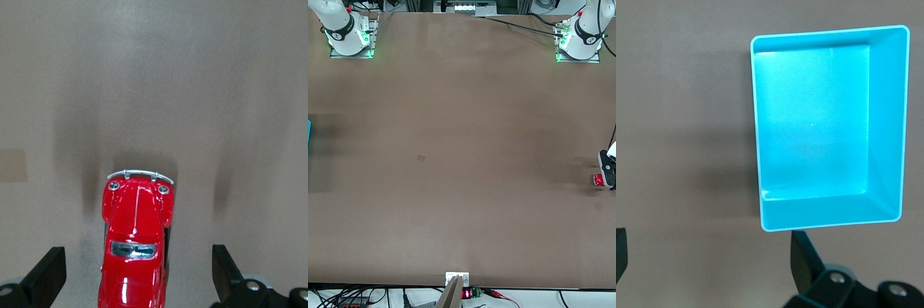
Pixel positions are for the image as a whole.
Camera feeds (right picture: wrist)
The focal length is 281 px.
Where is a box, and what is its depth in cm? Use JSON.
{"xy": [889, 127], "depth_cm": 48.0}
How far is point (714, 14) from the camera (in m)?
0.506
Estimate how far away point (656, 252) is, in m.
0.594
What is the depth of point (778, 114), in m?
0.540
